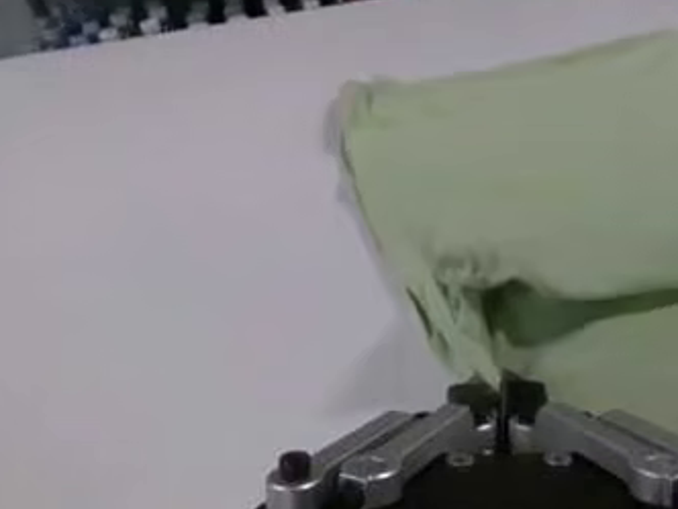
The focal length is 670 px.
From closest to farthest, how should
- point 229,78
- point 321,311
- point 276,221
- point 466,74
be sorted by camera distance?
point 321,311 → point 276,221 → point 466,74 → point 229,78

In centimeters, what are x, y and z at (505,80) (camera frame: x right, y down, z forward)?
(10.5, -10.9, 40.8)

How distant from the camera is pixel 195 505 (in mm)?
236

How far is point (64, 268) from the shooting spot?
14.00 inches

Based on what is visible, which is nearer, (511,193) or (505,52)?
(511,193)

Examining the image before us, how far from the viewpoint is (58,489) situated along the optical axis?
253mm

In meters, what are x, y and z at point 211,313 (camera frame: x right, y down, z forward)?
(-0.054, 0.025, 0.308)

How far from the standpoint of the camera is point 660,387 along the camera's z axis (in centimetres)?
24.4

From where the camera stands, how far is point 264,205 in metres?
0.369

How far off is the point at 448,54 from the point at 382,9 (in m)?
0.117

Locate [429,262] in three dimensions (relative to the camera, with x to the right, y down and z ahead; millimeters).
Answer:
(41, 4, 299)

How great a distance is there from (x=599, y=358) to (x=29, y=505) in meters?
0.211

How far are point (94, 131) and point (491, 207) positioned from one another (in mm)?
282

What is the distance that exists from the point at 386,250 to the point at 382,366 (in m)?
0.066

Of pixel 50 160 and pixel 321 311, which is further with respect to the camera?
pixel 50 160

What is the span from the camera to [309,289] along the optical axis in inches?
12.19

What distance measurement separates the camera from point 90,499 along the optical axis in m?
0.247

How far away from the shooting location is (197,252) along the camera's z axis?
13.62 inches

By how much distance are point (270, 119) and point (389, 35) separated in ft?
0.468

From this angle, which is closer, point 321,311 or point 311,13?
point 321,311

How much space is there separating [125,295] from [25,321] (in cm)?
4.3

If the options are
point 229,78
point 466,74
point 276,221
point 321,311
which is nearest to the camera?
point 321,311

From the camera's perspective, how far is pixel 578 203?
0.315 metres
